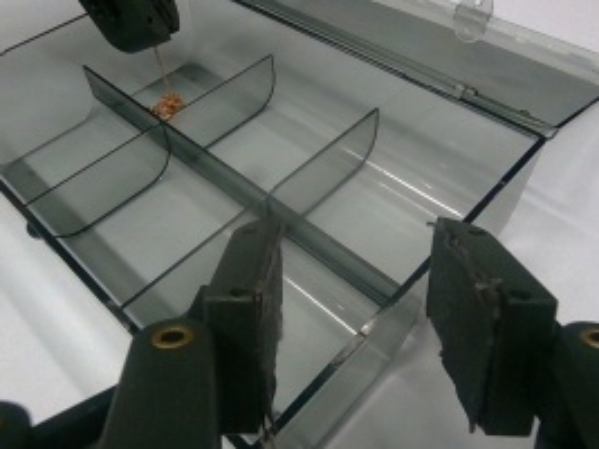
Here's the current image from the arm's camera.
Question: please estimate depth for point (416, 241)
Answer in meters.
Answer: 0.175 m from the camera.

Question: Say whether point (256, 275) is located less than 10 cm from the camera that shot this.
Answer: Yes.

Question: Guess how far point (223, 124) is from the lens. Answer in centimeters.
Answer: About 21.4 cm.

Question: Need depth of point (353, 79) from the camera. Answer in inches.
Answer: Close to 7.4 in.

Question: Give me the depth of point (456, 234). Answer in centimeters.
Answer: The depth is 9.1 cm.

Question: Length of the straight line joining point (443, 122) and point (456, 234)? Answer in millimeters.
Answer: About 90 mm.

